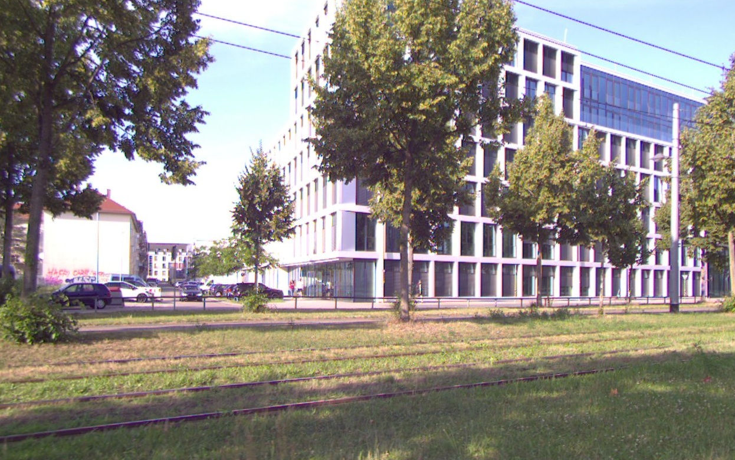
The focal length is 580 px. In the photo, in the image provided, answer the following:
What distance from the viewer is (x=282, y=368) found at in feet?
28.4

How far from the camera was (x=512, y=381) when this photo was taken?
7880 mm

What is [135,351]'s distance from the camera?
406 inches

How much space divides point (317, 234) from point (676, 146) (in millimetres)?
27203

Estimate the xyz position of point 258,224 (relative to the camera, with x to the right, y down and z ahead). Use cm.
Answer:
(-480, -24, 2520)

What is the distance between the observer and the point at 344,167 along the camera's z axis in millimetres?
17478

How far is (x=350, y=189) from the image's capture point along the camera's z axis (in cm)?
4504

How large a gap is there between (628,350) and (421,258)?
37005 mm

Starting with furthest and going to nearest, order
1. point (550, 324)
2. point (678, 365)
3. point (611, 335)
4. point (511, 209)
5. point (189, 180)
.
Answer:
point (511, 209) → point (550, 324) → point (611, 335) → point (189, 180) → point (678, 365)

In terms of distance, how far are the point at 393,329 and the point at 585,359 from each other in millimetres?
5723

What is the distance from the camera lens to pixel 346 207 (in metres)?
44.5

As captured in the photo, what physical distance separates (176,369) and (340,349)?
12.2 ft

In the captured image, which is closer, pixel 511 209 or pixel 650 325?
pixel 650 325

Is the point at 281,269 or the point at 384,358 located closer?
the point at 384,358

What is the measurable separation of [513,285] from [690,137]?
95.5 ft

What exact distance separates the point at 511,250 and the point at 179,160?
46722mm

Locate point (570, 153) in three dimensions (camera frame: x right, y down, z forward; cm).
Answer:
(1259, -454, 3785)

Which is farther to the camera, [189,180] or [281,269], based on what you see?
[281,269]

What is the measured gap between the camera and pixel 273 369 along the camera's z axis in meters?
8.42

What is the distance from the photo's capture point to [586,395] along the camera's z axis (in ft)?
23.0

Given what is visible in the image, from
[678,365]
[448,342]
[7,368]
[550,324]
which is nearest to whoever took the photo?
[7,368]

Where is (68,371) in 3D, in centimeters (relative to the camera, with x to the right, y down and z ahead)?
(-438, 199, 809)

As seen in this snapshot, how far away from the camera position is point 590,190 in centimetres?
2459
